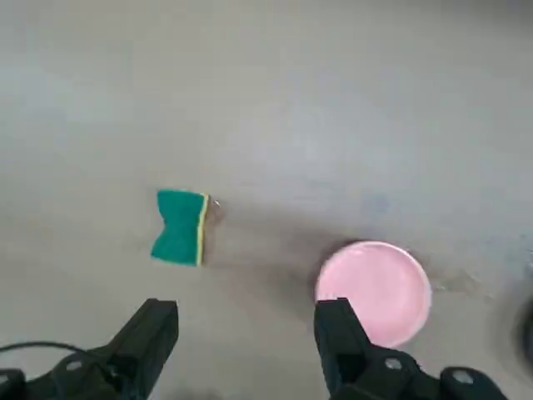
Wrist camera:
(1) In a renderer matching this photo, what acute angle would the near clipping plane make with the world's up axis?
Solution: 82 degrees.
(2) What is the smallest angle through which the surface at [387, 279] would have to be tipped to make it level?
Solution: 10 degrees.
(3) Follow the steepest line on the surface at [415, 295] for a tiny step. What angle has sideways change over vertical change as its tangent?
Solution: 19 degrees.
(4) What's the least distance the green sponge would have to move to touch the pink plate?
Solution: 16.5 cm.
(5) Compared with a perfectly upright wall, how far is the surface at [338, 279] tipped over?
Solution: 73 degrees.
